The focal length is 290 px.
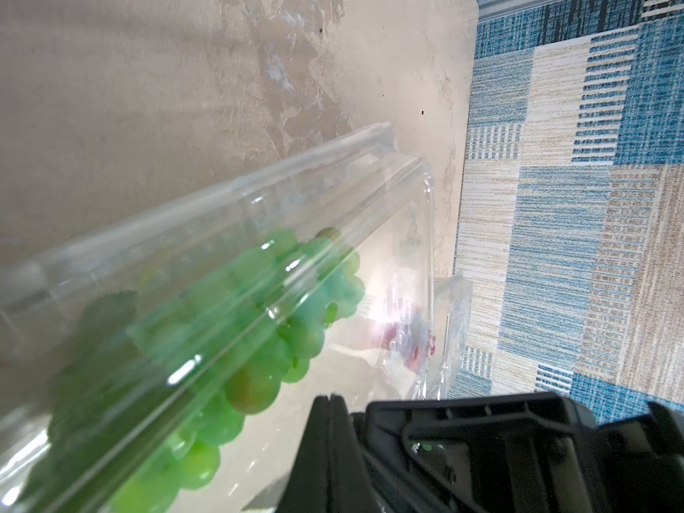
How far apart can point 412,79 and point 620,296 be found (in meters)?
0.573

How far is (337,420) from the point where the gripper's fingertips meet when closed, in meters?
0.015

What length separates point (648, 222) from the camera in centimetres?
52.7

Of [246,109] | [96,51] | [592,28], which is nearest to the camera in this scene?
[96,51]

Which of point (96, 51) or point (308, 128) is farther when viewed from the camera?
point (308, 128)

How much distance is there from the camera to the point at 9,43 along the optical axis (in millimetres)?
77

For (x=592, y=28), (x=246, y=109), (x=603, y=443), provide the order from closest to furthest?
(x=603, y=443) → (x=246, y=109) → (x=592, y=28)

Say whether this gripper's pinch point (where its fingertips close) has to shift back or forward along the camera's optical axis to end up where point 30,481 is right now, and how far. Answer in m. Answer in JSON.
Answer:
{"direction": "back", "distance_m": 0.017}

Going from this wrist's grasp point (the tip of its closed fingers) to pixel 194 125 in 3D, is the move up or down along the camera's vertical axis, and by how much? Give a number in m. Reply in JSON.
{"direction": "up", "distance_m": 0.103}

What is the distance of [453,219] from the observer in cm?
57.8

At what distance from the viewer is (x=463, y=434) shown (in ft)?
0.373

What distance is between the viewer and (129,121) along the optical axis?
0.104 m

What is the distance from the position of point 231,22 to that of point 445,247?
1.649 feet

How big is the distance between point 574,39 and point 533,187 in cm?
25.4

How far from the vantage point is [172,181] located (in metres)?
0.120

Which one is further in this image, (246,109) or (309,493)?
(246,109)

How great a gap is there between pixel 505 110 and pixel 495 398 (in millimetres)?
667

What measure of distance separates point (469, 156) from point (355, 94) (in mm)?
531

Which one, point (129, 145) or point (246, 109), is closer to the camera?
point (129, 145)

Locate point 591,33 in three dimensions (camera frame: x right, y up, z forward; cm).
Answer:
(45.1, 37.7, 52.3)

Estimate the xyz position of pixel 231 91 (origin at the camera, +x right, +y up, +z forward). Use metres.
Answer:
(-0.054, 0.076, 0.138)

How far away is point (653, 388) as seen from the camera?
22.29 inches

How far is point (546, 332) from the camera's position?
64.4 cm

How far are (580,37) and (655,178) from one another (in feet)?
0.890

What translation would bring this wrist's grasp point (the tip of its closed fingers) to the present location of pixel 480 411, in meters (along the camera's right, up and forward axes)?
(0.057, -0.009, 0.020)

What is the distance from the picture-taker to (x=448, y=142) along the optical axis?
47.2 cm

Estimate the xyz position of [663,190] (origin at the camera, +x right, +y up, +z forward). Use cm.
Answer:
(55.3, 10.8, 51.1)
